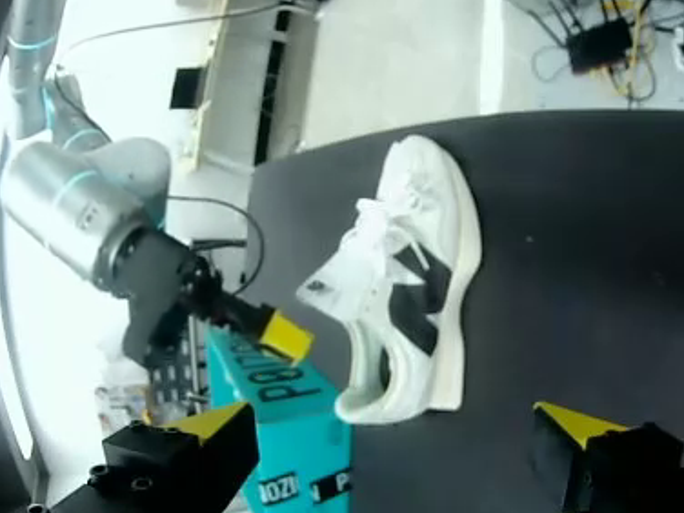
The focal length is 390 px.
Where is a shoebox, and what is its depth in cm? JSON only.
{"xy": [297, 488], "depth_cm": 52.3}
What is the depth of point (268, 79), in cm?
306.0
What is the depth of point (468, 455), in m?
0.374
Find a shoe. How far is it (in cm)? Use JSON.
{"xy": [395, 282], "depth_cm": 34.4}
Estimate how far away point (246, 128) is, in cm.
305.3
